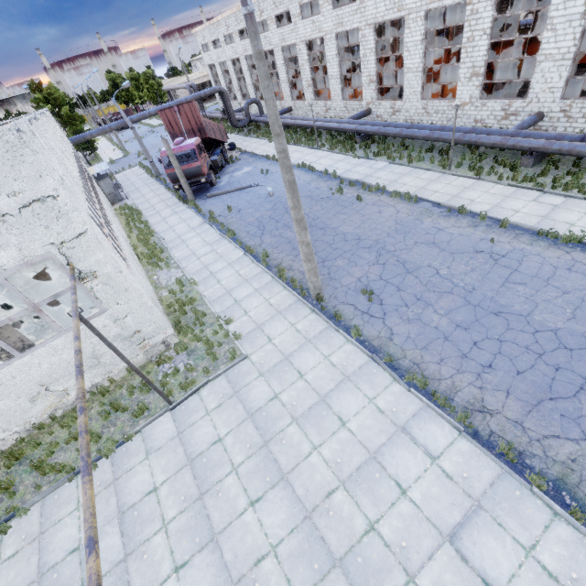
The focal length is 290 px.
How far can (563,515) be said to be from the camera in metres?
5.67

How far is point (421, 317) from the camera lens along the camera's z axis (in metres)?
9.98

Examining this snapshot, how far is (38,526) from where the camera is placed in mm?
7902

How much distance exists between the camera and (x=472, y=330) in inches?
360

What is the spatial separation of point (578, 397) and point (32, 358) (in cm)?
1526

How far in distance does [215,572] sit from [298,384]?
4.67 m

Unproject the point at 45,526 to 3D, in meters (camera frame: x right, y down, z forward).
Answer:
(-6.65, 6.25, 7.86)

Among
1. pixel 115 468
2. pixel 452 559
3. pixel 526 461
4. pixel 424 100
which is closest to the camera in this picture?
pixel 452 559

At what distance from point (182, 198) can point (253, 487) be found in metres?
22.1

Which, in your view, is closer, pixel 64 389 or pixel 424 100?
pixel 64 389

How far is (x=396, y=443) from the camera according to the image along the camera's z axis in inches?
289

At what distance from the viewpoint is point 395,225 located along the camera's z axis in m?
14.3

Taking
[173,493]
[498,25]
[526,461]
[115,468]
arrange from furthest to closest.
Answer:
1. [498,25]
2. [115,468]
3. [173,493]
4. [526,461]

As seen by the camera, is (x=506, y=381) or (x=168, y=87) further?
(x=168, y=87)

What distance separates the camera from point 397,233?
13.8 meters

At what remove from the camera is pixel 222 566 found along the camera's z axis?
6.39 meters

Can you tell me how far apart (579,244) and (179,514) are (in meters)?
15.5

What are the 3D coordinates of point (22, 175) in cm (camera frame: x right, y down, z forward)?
(-662, -288, 717)

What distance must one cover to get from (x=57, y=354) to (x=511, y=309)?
1475 centimetres

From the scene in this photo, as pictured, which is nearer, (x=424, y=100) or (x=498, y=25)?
(x=424, y=100)

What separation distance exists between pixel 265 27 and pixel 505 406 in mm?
46127

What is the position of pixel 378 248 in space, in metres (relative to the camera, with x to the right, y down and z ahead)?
(3.88, -2.01, 13.29)

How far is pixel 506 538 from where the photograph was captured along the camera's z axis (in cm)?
570
